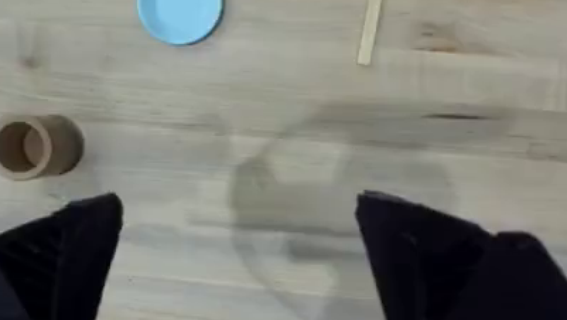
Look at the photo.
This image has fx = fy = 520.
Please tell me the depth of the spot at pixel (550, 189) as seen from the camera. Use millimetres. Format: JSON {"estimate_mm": 499}
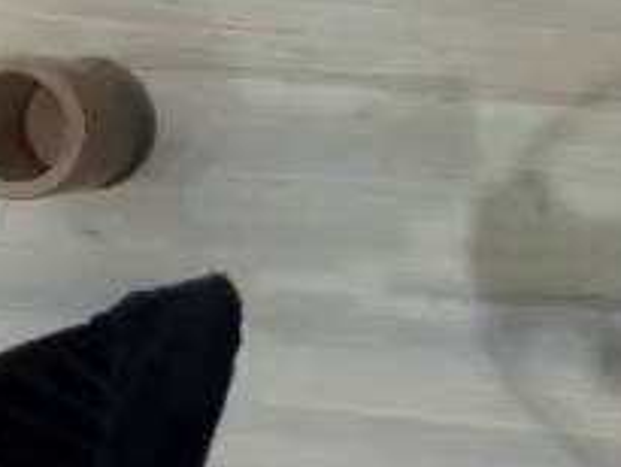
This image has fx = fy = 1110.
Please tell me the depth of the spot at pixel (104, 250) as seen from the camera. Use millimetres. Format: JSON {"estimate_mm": 520}
